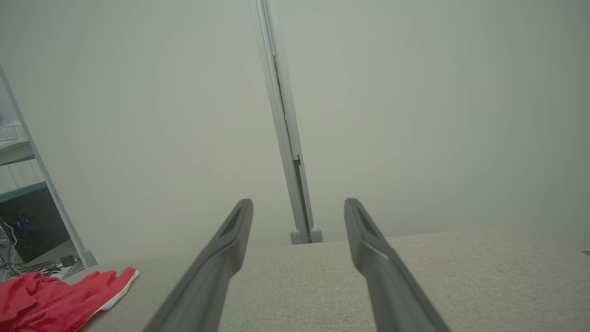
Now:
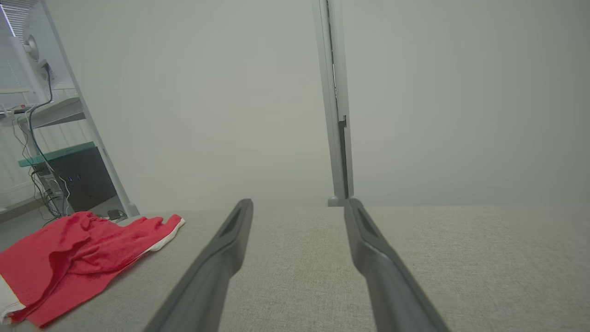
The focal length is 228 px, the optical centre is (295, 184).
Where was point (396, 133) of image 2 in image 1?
[345, 169]
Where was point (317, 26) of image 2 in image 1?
[267, 78]
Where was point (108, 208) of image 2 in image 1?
[61, 254]
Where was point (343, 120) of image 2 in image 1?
[297, 158]
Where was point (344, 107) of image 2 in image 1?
[297, 147]
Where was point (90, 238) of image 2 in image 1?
[37, 302]
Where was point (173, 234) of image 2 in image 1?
[126, 289]
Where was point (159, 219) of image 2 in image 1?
[112, 273]
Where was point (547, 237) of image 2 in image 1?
[463, 265]
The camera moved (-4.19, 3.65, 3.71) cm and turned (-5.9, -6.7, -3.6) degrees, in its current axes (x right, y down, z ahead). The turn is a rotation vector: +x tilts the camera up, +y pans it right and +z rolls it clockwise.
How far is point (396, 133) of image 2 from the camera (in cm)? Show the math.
In image 1: (345, 169)
Lens distortion: small
With the camera's turn undone = (345, 169) rotated by (5.9, 6.7, 3.6) degrees = (376, 148)
Parallax in x = 376 - 396 = -20 px
Pixels from centre = 376 - 295 = 81 px
Depth = (focal length * move right - pixels from centre * move ahead) / parallax = (228 * (-4.19) - 81 * 3.71) / (-20) = (-955.32 - 300.51) / (-20) = -1255.83 / (-20) = 62.8 cm
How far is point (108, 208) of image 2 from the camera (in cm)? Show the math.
In image 1: (61, 254)
Lens distortion: too large to triangulate
Depth by eye ~ 173.9 cm
